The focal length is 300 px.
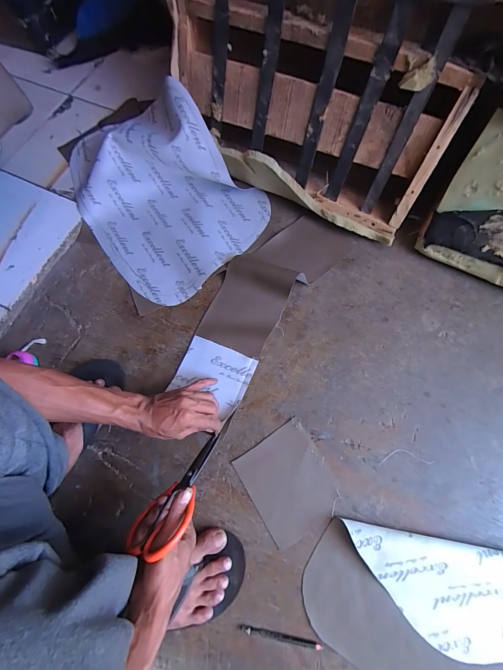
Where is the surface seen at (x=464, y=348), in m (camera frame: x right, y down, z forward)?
(0.414, 0.026, 0.574)

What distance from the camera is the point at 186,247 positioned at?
25.69 inches

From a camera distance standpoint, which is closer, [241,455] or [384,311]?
[241,455]

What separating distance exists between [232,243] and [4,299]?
0.515m

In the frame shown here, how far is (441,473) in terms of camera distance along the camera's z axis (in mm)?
510

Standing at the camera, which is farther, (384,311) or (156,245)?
(156,245)

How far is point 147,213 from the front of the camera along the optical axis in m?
0.709

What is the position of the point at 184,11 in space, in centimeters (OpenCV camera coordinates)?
(-12.2, -59.0, 53.9)

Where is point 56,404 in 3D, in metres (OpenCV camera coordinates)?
(-0.268, 0.096, 0.407)

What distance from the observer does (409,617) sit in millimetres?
443

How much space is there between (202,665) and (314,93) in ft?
3.171

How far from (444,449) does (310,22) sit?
2.491 feet

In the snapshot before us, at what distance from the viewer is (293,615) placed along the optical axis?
456 millimetres

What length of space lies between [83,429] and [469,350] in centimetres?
72.7

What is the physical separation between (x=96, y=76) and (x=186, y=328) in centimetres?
80.1

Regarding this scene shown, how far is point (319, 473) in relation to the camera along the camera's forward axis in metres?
0.516

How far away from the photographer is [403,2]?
42.9 cm

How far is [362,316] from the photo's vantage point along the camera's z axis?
0.607 m

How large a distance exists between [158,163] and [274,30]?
0.337 m

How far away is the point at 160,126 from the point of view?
0.688 m
